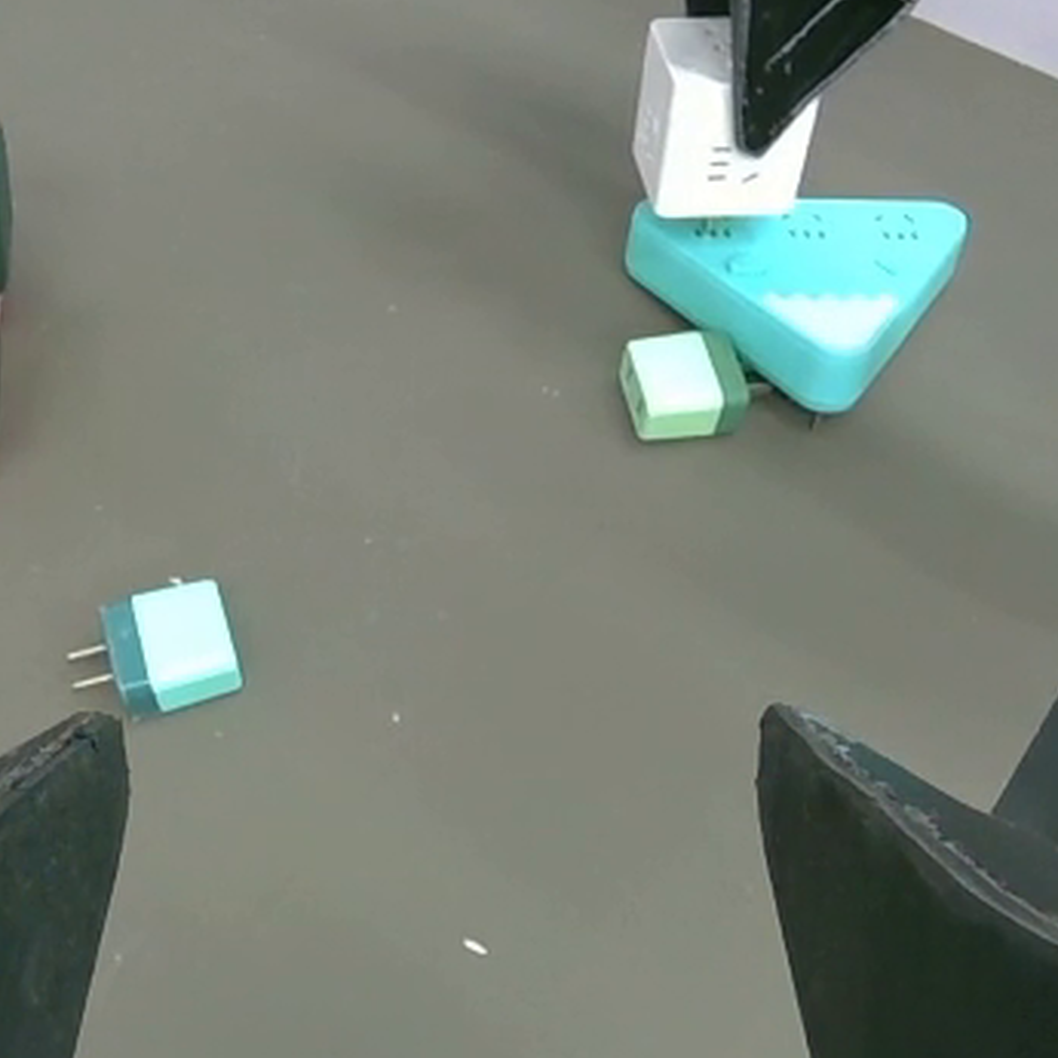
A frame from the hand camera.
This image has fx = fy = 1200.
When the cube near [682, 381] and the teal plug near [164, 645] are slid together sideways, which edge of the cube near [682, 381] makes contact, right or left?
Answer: left
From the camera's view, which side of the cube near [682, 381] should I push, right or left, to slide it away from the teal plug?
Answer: left
